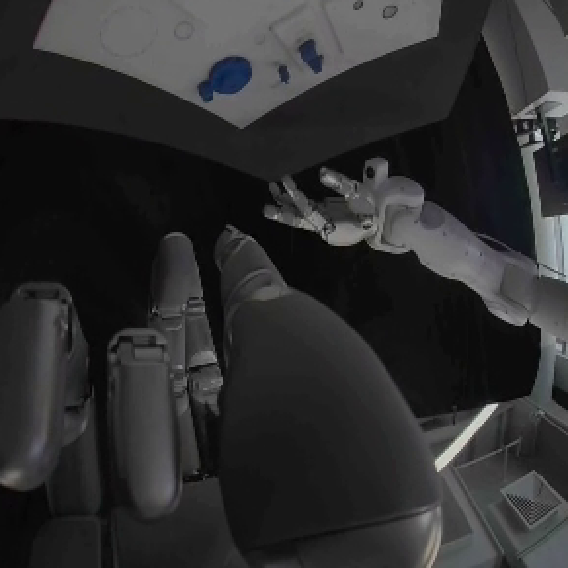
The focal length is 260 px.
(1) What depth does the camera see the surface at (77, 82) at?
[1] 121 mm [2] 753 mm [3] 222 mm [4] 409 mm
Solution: [3]
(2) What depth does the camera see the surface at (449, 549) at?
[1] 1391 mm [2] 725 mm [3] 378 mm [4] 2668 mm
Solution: [1]
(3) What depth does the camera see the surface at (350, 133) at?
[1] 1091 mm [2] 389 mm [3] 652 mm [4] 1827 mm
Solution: [3]
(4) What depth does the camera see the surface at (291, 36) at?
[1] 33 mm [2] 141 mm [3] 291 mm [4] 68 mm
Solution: [3]
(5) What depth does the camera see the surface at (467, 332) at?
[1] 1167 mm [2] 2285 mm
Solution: [1]
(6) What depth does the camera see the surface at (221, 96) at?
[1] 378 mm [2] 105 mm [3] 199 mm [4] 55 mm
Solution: [1]
